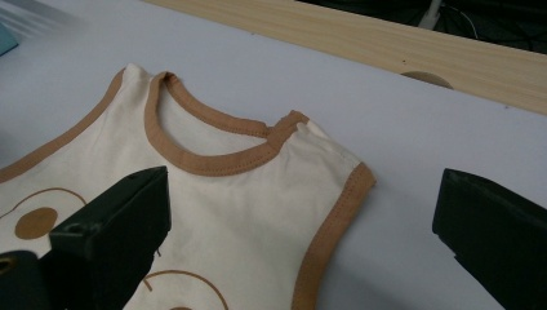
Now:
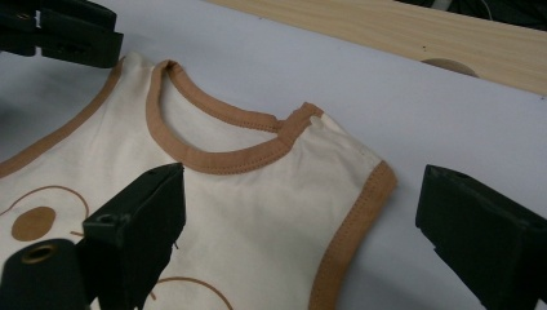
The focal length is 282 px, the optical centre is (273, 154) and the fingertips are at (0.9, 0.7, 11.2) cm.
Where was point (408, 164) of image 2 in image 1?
[386, 166]
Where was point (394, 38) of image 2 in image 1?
[377, 52]
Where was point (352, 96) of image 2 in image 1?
[336, 105]
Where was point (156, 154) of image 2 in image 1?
[154, 158]
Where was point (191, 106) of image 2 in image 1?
[187, 114]
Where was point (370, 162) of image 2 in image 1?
[350, 163]
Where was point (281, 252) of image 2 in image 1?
[269, 246]
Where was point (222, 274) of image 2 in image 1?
[214, 267]
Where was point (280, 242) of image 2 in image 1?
[268, 237]
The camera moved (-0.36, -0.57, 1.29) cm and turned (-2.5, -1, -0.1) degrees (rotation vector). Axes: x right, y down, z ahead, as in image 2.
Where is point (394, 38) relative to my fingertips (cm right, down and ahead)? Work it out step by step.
Match in image 1: (377, 52)
Lens distortion: small
With the camera's turn undone = (377, 52) rotated by (2.5, 1, 0.1) degrees = (385, 37)
Parallax in x = 385 - 394 = -9 px, too small to triangulate
Depth by eye ≈ 23.4 cm
Right of the camera ≈ 10.1 cm
Down from the camera ≈ -9.8 cm
Offset = (right, down, depth) - fingertips = (10.1, -9.8, 23.4) - (0.9, 0.7, 11.2) = (9.2, -10.5, 12.2) cm
Is that point where the fingertips would close? no
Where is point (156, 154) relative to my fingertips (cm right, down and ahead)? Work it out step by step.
Match in image 1: (154, 158)
Lens distortion: small
With the camera's turn undone = (154, 158) rotated by (2.5, 1, 0.1) degrees = (160, 146)
Parallax in y = 146 - 154 = -8 px, too small to triangulate
Depth by eye ≈ 17.1 cm
Right of the camera = (x - centre x) * depth / focal length = (156 - 273) * 17.1 / 282 = -7.1 cm
Down from the camera = (y - centre y) * depth / focal length = (154 - 154) * 17.1 / 282 = 0.0 cm
Offset = (right, down, depth) - fingertips = (-7.1, 0.0, 17.1) - (0.9, 0.7, 11.2) = (-8.0, -0.7, 5.9) cm
Is that point where the fingertips would close? no
